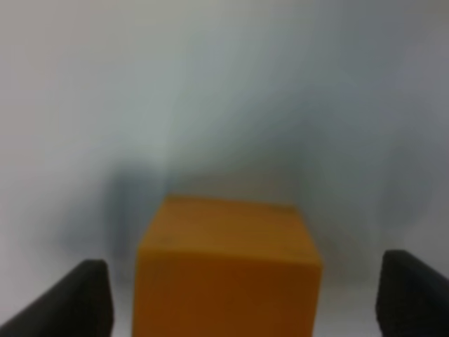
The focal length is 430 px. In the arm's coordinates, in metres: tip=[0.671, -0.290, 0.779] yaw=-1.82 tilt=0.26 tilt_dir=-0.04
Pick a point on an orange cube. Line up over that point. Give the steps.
Orange cube: pixel (228, 267)
Where the gripper would land: (234, 275)
Gap right in the image: about -0.001 m
Gap up in the image: about 0.013 m
Image right, in the arm's axes = (cos(yaw), sin(yaw)) = (cos(-1.82), sin(-1.82)) = (-0.247, -0.969)
Image up, in the arm's axes = (-sin(yaw), cos(yaw)) = (0.969, -0.247)
Move = gap right * image right + gap up * image up = -0.001 * (-0.247, -0.969) + 0.013 * (0.969, -0.247) = (0.013, -0.002) m
Target = tip + move = (0.671, -0.290) + (0.013, -0.002) = (0.684, -0.292) m
Length of the move = sqrt(0.013^2 + (-0.002)^2) = 0.013 m
Lined up already (within 0.02 m)? 0.013 < 0.02, so yes
